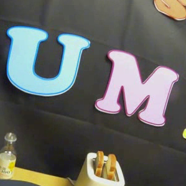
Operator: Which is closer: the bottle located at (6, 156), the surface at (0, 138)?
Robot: bottle located at (6, 156)
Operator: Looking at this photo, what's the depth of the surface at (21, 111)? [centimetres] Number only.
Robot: 73.2
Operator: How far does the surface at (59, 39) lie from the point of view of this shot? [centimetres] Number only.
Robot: 76.6
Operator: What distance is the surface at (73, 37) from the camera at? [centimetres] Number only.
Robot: 77.9
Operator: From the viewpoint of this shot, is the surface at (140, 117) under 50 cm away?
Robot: no
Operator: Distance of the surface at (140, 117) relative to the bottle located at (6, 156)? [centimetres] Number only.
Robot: 58.7
